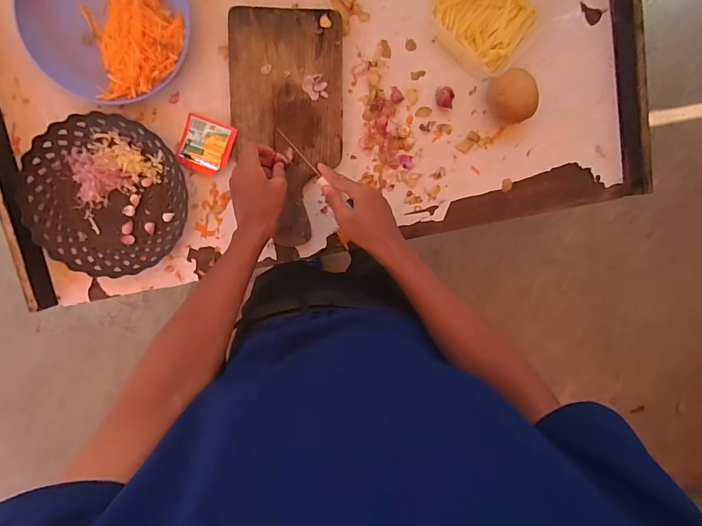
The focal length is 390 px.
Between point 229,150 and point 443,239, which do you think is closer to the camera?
point 229,150

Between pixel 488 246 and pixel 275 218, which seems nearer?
pixel 275 218

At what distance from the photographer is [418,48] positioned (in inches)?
23.98

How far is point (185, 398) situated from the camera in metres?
0.33

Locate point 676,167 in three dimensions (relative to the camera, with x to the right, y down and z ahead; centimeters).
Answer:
(124.5, -36.6, 148.8)

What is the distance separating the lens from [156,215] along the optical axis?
1.968ft

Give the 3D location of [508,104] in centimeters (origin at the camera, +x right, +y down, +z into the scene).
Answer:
(23.4, -23.5, 57.7)

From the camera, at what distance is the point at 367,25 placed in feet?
1.96

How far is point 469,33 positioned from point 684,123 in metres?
1.38

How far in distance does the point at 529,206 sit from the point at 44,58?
0.77m

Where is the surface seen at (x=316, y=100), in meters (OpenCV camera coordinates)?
(-0.052, -0.246, 0.587)

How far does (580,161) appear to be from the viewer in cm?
65.0

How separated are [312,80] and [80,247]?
43.4cm

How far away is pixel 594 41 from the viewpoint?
2.060 ft

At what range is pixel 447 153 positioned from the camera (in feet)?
2.08

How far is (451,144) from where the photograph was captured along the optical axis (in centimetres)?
62.9

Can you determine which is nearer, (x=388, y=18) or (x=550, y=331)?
(x=388, y=18)

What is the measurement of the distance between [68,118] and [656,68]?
1.87 m

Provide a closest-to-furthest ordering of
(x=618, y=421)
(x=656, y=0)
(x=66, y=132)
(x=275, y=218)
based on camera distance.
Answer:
(x=618, y=421), (x=275, y=218), (x=66, y=132), (x=656, y=0)

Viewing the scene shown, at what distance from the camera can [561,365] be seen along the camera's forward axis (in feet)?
5.37

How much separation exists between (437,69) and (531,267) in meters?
1.09

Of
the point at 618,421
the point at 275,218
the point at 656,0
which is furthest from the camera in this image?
the point at 656,0

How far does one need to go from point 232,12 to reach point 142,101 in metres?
0.19
